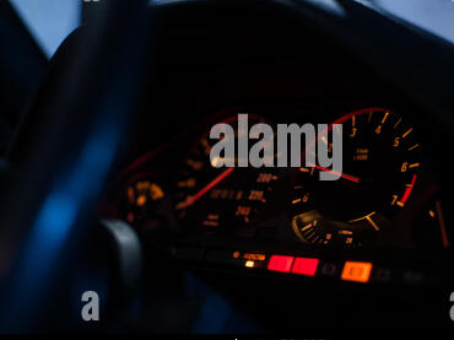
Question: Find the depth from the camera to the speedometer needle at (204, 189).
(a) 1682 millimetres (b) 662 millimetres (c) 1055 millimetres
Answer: (b)

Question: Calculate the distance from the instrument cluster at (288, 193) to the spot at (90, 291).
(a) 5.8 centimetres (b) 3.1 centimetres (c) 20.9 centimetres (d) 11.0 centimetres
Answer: (c)

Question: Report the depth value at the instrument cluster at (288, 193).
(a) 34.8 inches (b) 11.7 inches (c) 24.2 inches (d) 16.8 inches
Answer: (c)

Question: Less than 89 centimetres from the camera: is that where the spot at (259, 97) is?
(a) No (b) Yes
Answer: (b)

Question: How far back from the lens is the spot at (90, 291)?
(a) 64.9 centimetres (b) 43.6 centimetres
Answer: (b)

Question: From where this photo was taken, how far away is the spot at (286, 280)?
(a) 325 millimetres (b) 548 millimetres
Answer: (b)

